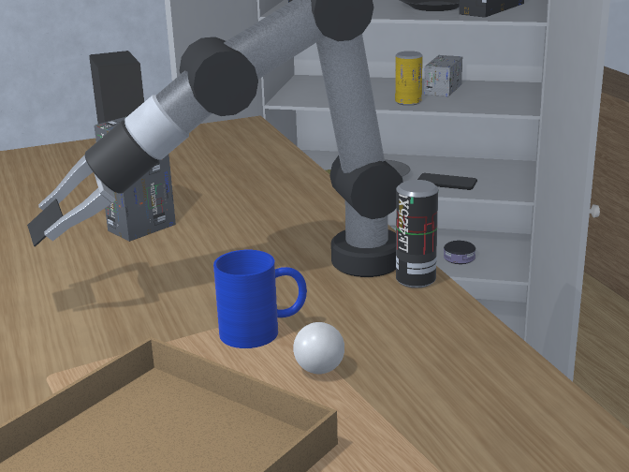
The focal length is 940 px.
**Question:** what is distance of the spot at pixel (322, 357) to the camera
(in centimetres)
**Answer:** 100.7

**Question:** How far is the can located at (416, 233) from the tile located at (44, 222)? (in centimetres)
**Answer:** 45.7

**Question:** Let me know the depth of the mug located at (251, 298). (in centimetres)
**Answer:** 106.8

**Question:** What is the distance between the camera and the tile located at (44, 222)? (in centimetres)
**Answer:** 112.7

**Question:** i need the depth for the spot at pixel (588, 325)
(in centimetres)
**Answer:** 261.8

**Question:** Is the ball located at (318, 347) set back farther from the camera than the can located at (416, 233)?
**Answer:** No

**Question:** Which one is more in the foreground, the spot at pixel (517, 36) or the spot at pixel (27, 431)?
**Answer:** spot at pixel (27, 431)

